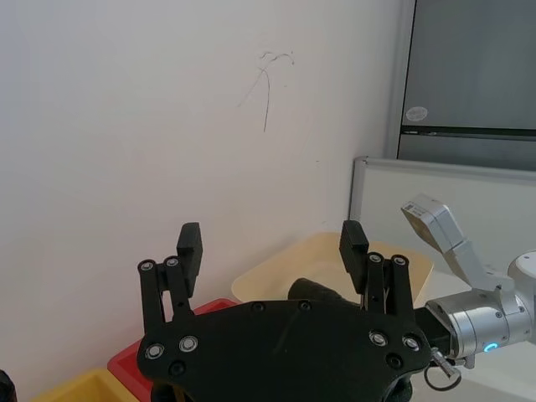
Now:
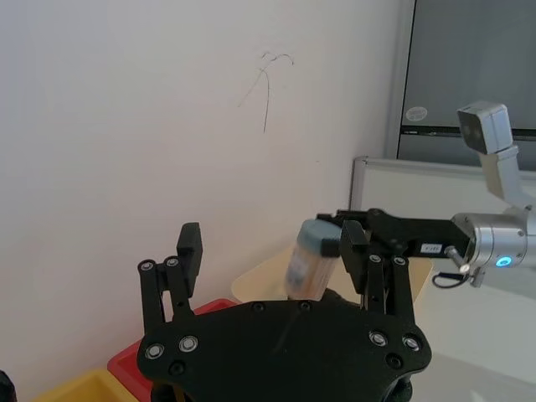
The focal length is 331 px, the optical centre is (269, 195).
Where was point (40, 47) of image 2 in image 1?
[40, 47]
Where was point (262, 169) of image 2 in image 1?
[262, 169]
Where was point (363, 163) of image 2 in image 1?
[364, 163]
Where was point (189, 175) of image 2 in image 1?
[189, 175]
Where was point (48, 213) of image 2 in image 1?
[48, 214]
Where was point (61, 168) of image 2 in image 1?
[61, 169]
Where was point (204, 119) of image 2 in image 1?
[204, 119]
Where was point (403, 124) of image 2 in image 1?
[403, 124]
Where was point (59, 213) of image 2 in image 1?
[59, 213]
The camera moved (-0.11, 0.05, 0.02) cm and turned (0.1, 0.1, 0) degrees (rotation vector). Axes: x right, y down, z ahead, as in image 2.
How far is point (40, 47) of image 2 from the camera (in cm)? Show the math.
In image 1: (40, 47)
Lens distortion: small
Corrected for the turn = (40, 47) rotated by (-0.1, -0.1, 0) degrees = (39, 48)
Parallax in x = 39 − 40 = -1 px, too small to triangulate
Depth by eye ≈ 30.6 cm
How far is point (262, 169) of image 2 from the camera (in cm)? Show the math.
In image 1: (262, 169)
Lens distortion: small
Corrected for the turn = (262, 169) rotated by (-0.1, -0.1, 0) degrees = (261, 170)
Parallax in x = 261 − 262 = -1 px, too small to triangulate
Depth by eye ≈ 60.9 cm
